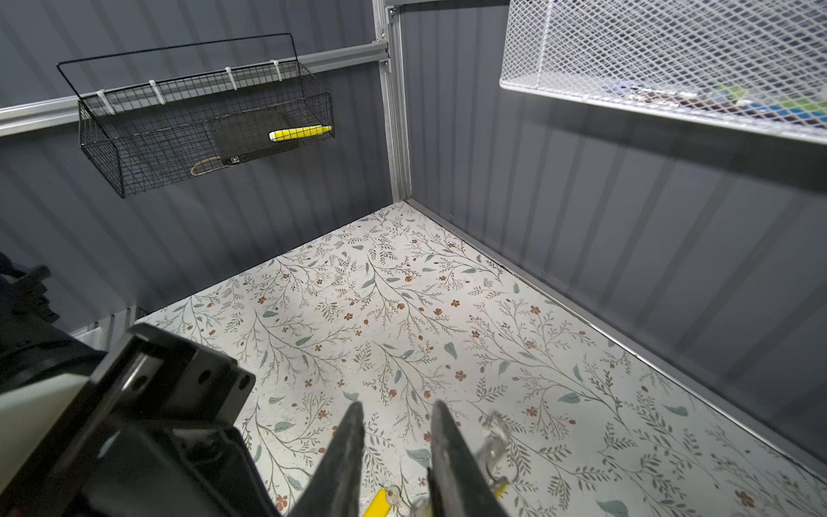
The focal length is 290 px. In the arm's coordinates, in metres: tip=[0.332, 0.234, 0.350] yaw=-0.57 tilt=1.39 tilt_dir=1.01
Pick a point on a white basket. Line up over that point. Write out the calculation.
White basket: pixel (710, 61)
Spot straight below the gripper: below the image
Error right in the image ≈ 0.265 m
Error up in the image ≈ 0.230 m
Image right, in the arm's axes = (cos(yaw), sin(yaw)) = (cos(-0.57), sin(-0.57)) = (0.842, -0.540)
Image up, in the arm's axes = (-sin(yaw), cos(yaw)) = (0.540, 0.842)
Move = error right · image right + error up · image up = 0.265 · (0.842, -0.540) + 0.230 · (0.540, 0.842) = (0.347, 0.051) m
Goal = tip + move = (0.332, 0.234) + (0.347, 0.051) = (0.679, 0.285) m
Length of the move = √(0.347² + 0.051²) = 0.351 m
Lined up already (within 0.02 m)? 0.351 ≥ 0.02, so no
